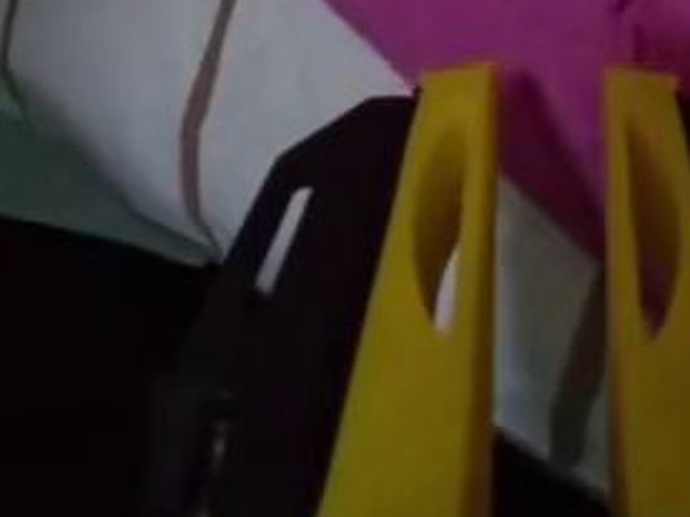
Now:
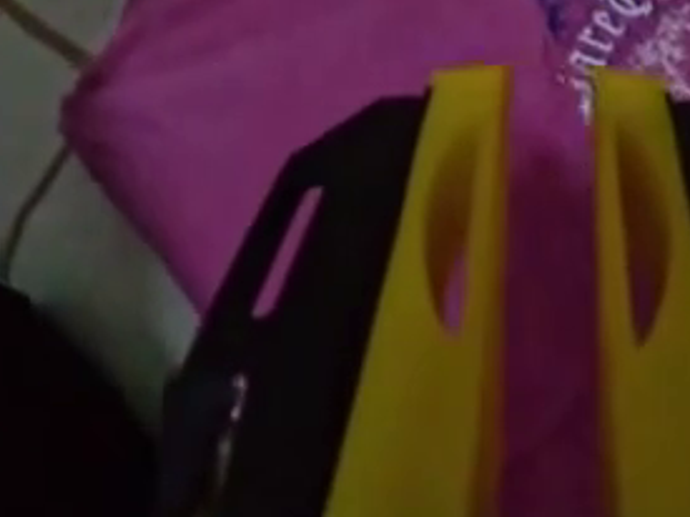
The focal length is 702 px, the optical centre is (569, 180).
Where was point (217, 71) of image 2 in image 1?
out of view
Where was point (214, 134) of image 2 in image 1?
out of view
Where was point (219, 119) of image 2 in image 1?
out of view
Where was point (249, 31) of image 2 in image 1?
out of view
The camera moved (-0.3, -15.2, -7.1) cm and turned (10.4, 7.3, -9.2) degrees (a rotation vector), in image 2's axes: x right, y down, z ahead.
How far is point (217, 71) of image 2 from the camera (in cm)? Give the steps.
Match in image 1: out of view, so can't triangulate
Depth by eye ≈ 43.3 cm
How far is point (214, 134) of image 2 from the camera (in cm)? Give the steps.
Match in image 1: out of view, so can't triangulate
Depth by eye ≈ 41.7 cm
